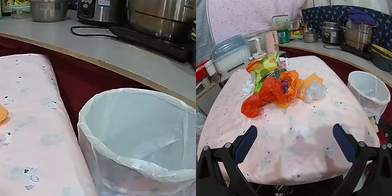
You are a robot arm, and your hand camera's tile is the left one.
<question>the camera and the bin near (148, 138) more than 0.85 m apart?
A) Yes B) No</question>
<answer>B)</answer>
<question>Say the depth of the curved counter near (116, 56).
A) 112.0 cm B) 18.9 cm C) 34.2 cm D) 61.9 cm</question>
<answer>D)</answer>
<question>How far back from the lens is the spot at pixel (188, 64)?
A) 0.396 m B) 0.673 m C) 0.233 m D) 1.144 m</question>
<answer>B)</answer>
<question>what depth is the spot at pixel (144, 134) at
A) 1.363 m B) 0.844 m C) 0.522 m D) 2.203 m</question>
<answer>C)</answer>
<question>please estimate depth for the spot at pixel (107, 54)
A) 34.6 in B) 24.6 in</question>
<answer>B)</answer>
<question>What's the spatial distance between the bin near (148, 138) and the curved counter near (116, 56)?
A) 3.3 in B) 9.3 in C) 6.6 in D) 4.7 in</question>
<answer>B)</answer>
